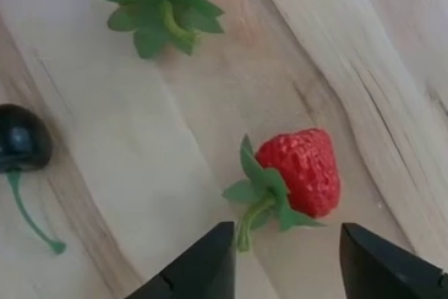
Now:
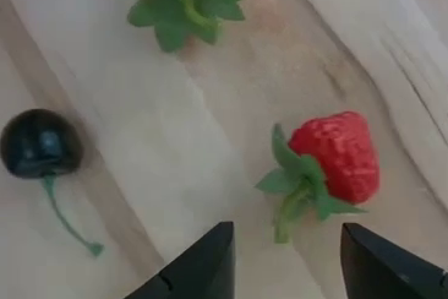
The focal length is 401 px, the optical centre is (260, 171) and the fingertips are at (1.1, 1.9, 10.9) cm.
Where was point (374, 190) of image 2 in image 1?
[333, 205]
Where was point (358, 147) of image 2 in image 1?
[320, 164]
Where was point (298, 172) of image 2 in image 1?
[263, 184]
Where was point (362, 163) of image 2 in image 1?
[324, 179]
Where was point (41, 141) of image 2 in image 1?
[10, 136]
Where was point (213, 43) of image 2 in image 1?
[190, 53]
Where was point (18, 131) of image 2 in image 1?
out of view
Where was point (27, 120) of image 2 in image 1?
out of view
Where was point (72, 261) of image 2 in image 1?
[32, 259]
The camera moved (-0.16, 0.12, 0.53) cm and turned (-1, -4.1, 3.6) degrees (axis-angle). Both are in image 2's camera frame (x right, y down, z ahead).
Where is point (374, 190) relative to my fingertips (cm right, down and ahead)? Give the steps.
Match in image 1: (333, 205)
Lens distortion: small
With the camera's turn undone = (333, 205) rotated by (1, 4.1, -3.6) degrees = (365, 193)
Parallax in x = 365 - 374 = -9 px, too small to triangulate
Estimated depth ~ 13.0 cm
Right of the camera = (x - centre x) * depth / focal length = (374 - 260) * 13.0 / 401 = 3.7 cm
Down from the camera = (y - centre y) * depth / focal length = (190 - 171) * 13.0 / 401 = 0.6 cm
Offset = (right, down, depth) - fingertips = (3.7, 0.6, 13.0) - (1.1, 1.9, 10.9) = (2.6, -1.3, 2.1) cm
Between the fingers? no
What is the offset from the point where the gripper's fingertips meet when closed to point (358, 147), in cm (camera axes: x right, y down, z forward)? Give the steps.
Match in image 1: (320, 164)
Lens distortion: small
With the camera's turn undone = (320, 164) rotated by (1, 4.1, -3.6) degrees = (349, 152)
Parallax in x = 349 - 358 = -9 px, too small to triangulate
Estimated depth ~ 12.4 cm
Right of the camera = (x - centre x) * depth / focal length = (358 - 260) * 12.4 / 401 = 3.0 cm
Down from the camera = (y - centre y) * depth / focal length = (147 - 171) * 12.4 / 401 = -0.7 cm
Offset = (right, down, depth) - fingertips = (3.0, -0.7, 12.4) - (1.1, 1.9, 10.9) = (1.9, -2.6, 1.5) cm
Between the fingers? no
